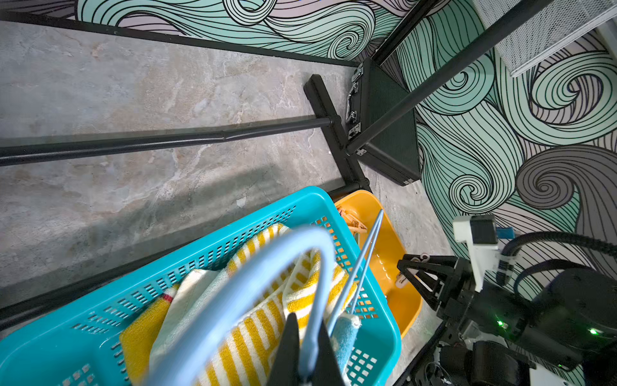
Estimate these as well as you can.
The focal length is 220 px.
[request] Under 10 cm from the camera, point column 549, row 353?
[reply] No.
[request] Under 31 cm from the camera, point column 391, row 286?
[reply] No.
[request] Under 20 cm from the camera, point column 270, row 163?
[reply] No.
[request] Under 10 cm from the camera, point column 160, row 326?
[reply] No.
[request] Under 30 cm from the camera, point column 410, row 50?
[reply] No.
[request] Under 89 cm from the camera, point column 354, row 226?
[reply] Yes.
